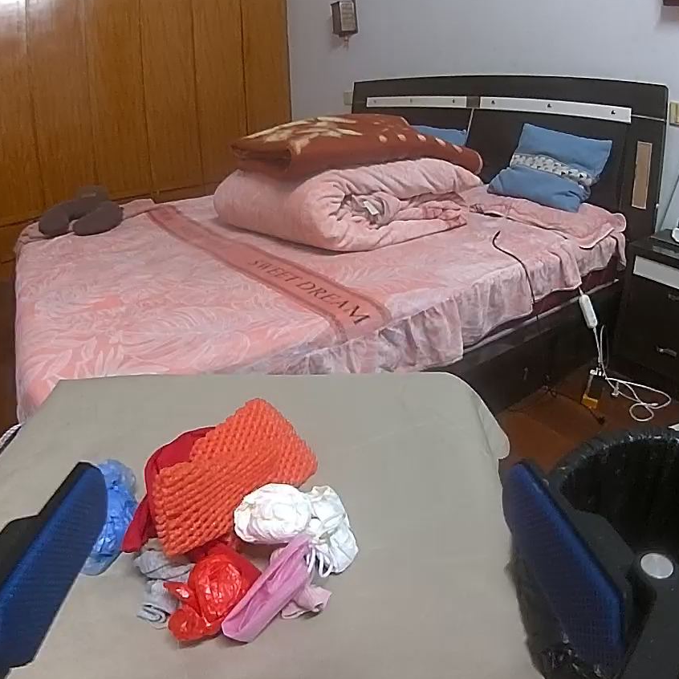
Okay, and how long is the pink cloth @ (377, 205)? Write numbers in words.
Eight hundred thirty-eight millimetres.
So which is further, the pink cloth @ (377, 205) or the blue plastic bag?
The pink cloth.
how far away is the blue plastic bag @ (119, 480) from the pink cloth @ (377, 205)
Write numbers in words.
One thousand one hundred nine millimetres.
